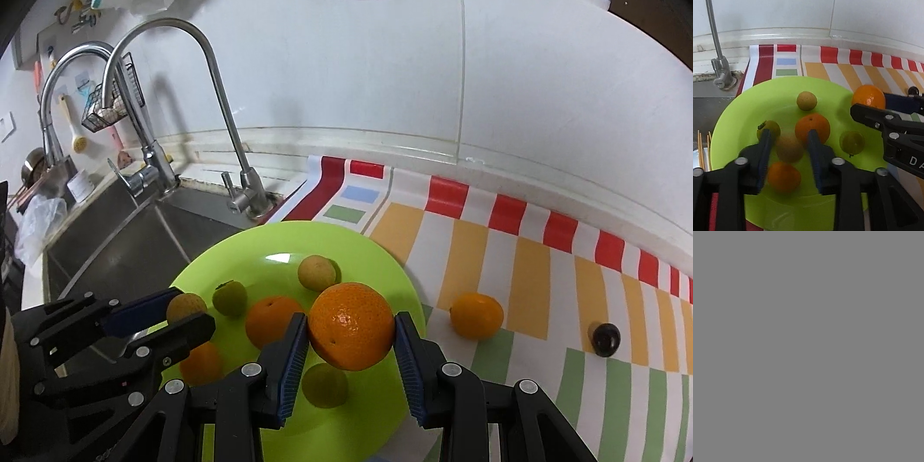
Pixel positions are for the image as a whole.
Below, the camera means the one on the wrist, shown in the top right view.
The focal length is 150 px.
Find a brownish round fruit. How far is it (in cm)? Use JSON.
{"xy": [789, 148], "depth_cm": 15.7}
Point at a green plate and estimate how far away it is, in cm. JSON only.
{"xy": [733, 124], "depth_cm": 18.2}
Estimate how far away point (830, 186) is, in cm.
6.2
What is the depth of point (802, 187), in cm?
14.0
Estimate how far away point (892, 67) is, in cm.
32.7
